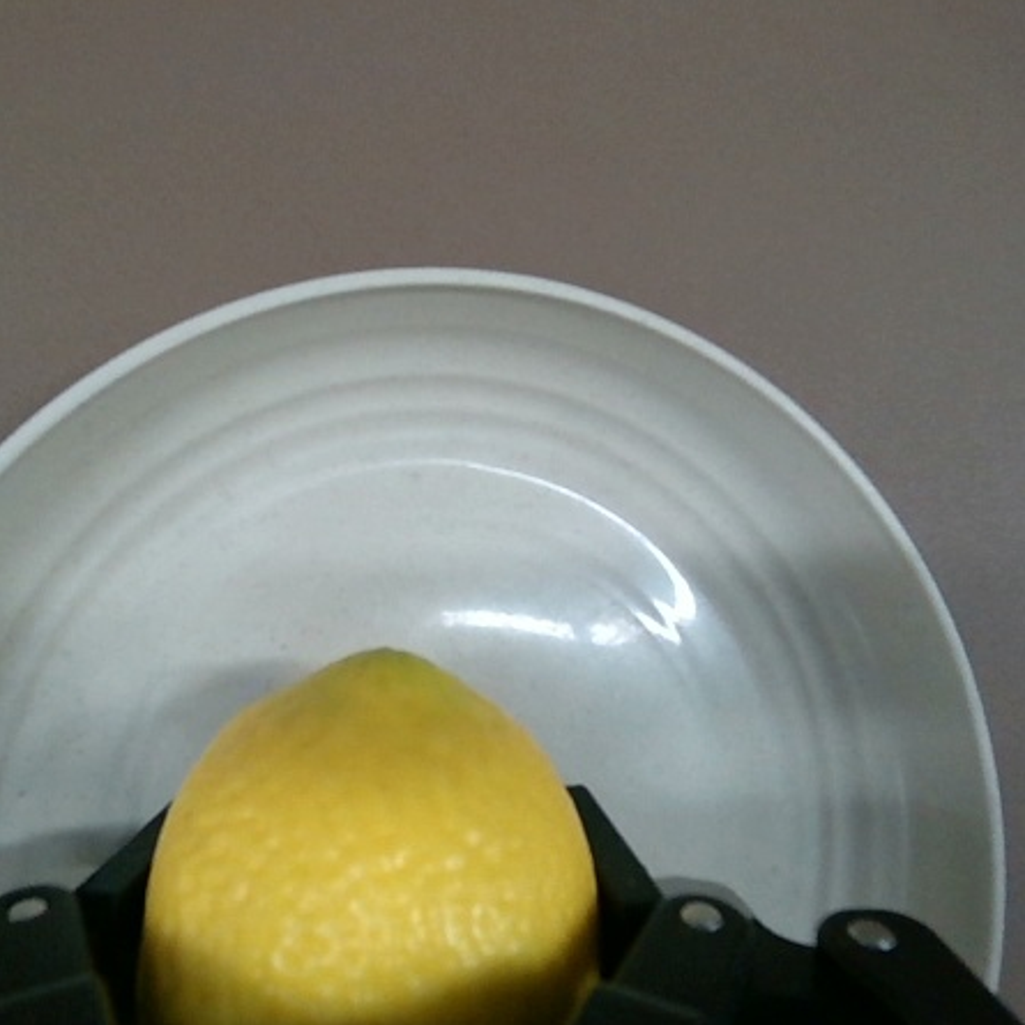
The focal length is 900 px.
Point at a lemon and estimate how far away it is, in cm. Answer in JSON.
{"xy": [371, 876], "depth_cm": 9.8}
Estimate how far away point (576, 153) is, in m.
0.189
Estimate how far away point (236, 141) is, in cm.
17.2
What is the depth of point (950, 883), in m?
0.162
